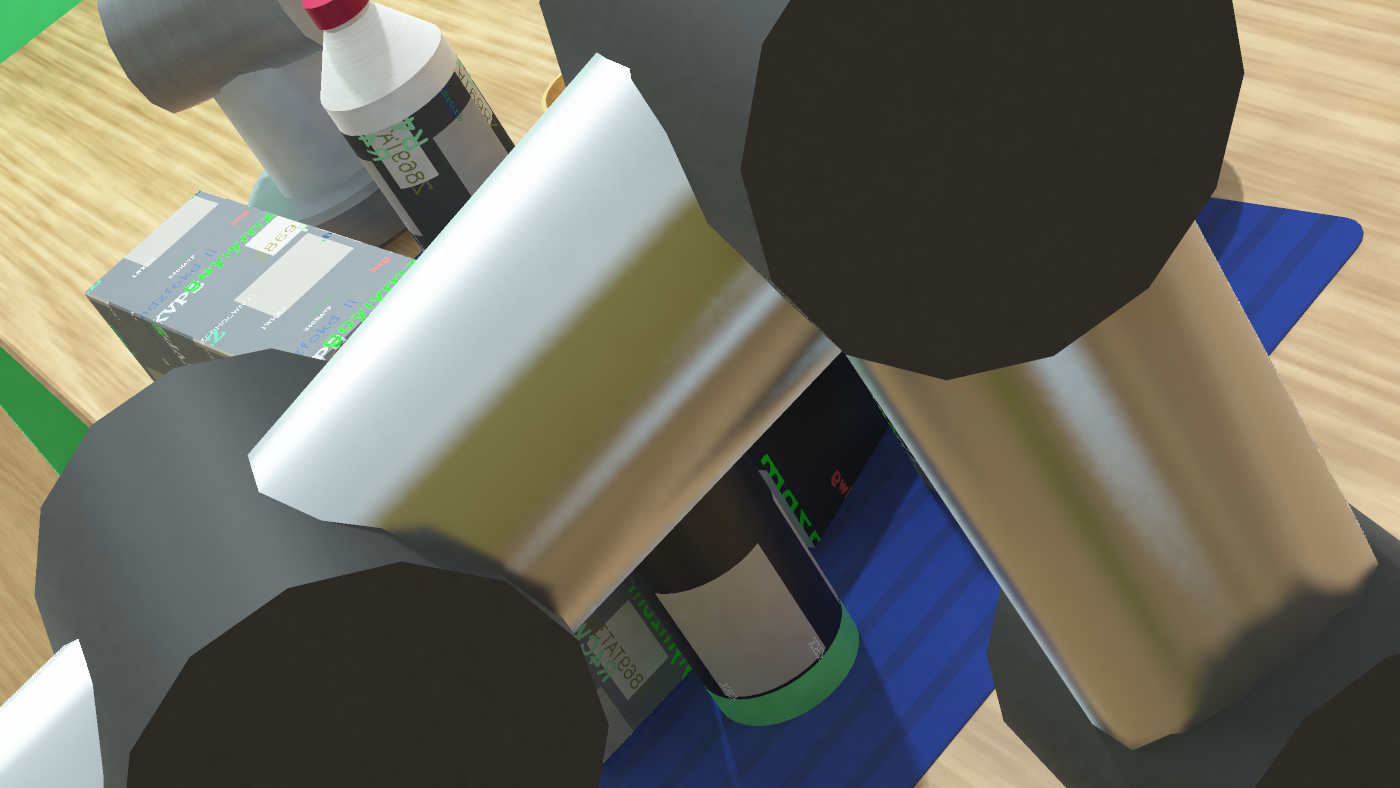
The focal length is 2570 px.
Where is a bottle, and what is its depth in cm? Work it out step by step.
Position in the image: (407, 110)
Opposite edges: (345, 138), (459, 60)
Span in the image = sqrt((459 - 345)^2 + (138 - 60)^2) = 138 px
True span ≈ 6.7 cm
Depth = focal length * true span / span in the image = 2570 * 6.7 / 138 = 124.8 cm
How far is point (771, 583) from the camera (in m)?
0.901
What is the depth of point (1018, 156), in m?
0.475
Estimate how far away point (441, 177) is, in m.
1.258
